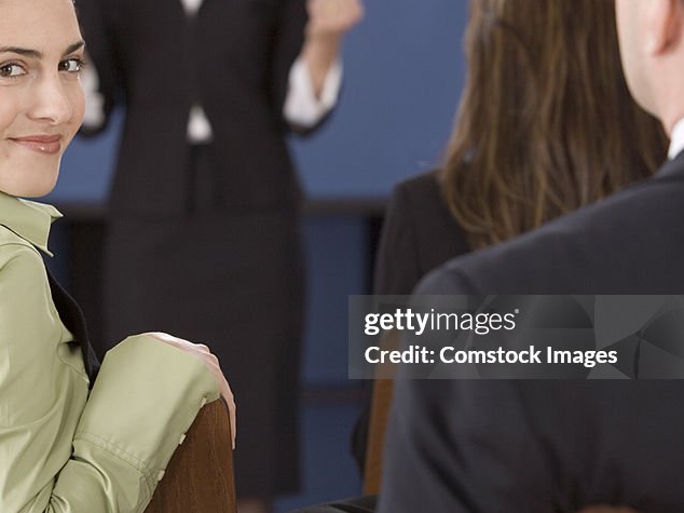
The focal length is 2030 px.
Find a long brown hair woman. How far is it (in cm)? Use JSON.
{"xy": [525, 113], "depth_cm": 244.1}
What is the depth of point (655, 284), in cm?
167.2
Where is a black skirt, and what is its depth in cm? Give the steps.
Pixel: (222, 313)
Endpoints: (195, 148), (298, 486)
Size in the image = √((298 − 195)² + (486 − 148)²) = 353 px
True size ≈ 59.6 cm
Distance from the camera = focal length × true size ÷ size in the image = 2030 × 59.6 ÷ 353 = 342.7 cm
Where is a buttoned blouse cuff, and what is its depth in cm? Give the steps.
Pixel: (145, 403)
Endpoints: (110, 453), (181, 350)
Size in the image = √((181 − 110)² + (453 − 350)²) = 125 px
True size ≈ 11.5 cm
Distance from the camera = focal length × true size ÷ size in the image = 2030 × 11.5 ÷ 125 = 186.8 cm
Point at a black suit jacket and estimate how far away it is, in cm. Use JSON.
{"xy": [197, 67], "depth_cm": 338.5}
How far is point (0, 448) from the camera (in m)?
1.812
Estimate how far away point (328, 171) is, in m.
4.147
